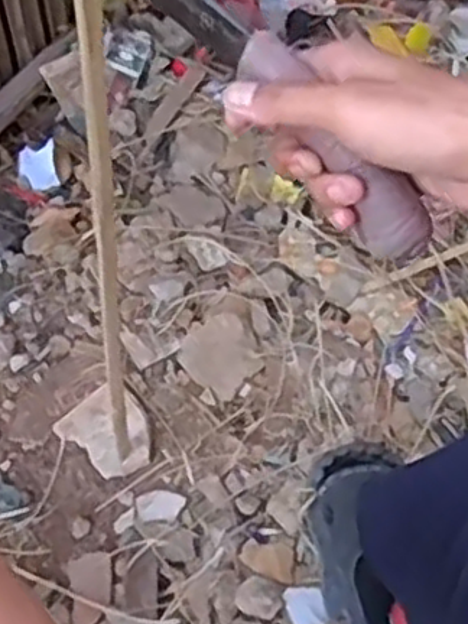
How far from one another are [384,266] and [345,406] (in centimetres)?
21.2

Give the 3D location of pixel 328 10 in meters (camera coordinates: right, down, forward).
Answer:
(0.157, -0.499, 1.426)

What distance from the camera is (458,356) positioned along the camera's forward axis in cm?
111.9

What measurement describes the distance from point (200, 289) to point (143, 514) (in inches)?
11.81

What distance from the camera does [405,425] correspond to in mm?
1074

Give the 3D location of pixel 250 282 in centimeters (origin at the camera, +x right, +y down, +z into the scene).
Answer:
(2.1, -4.0, 116.4)

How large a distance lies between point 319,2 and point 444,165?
1.162 metres

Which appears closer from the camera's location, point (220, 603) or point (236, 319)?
point (220, 603)

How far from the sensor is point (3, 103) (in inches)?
48.89

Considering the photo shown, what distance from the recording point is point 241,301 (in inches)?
45.10

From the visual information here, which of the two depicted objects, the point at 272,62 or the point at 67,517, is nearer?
the point at 272,62

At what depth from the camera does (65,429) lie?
108.4 centimetres

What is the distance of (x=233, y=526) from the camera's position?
1014 mm

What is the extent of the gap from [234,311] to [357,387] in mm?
180

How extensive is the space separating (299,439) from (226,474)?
96 millimetres

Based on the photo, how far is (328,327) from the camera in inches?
44.62

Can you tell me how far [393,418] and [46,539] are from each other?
1.401 feet

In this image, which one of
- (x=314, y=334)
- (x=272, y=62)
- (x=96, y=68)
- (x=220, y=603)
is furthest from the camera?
(x=314, y=334)

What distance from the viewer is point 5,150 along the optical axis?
1326 mm

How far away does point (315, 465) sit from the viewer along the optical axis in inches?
40.51

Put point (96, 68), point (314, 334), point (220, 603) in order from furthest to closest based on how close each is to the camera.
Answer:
point (314, 334)
point (220, 603)
point (96, 68)

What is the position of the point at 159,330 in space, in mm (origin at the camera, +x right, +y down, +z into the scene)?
(-97, 23, 1148)
